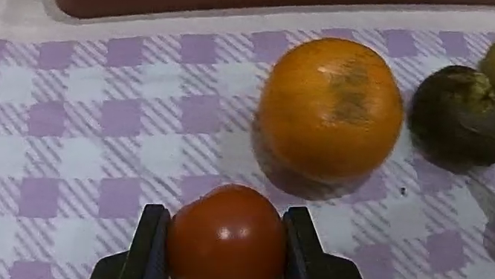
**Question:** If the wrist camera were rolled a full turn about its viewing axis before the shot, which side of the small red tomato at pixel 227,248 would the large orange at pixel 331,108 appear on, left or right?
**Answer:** right

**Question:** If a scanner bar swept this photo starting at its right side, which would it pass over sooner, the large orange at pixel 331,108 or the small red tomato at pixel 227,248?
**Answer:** the large orange

